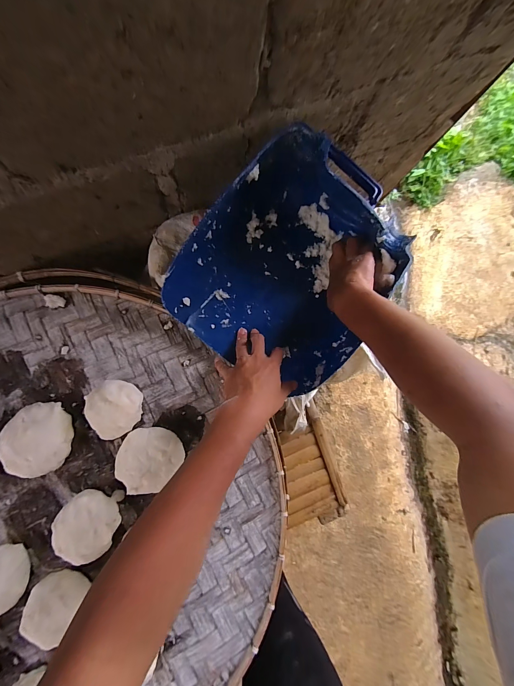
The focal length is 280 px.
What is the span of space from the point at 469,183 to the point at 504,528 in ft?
5.50

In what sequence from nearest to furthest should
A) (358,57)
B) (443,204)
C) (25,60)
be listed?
(25,60)
(358,57)
(443,204)

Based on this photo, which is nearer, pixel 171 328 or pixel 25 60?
pixel 25 60

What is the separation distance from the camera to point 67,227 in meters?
0.44

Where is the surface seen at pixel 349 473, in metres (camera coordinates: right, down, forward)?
(0.369, 0.519, 1.118)

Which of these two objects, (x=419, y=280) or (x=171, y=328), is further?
(x=419, y=280)

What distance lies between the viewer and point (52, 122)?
28.3 cm

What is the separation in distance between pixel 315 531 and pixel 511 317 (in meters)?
1.25

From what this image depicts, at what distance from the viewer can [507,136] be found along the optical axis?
139.0cm

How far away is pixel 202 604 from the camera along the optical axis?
0.42 m

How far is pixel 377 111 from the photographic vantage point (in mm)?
467

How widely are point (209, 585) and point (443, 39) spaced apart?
0.85 metres

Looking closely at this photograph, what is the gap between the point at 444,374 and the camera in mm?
253

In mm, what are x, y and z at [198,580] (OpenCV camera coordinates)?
(-89, 363, 428)

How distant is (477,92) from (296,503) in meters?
0.94

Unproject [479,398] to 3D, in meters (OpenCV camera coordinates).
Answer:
(0.182, 0.045, 0.230)

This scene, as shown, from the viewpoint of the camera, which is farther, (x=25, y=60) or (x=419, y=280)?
(x=419, y=280)

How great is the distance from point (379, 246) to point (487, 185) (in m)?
1.38

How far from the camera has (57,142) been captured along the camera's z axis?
12.00 inches

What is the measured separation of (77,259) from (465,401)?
2.007 ft

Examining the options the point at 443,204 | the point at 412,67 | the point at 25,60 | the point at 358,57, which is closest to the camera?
the point at 25,60

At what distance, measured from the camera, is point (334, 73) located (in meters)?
0.36

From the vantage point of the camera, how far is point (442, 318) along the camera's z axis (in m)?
1.27
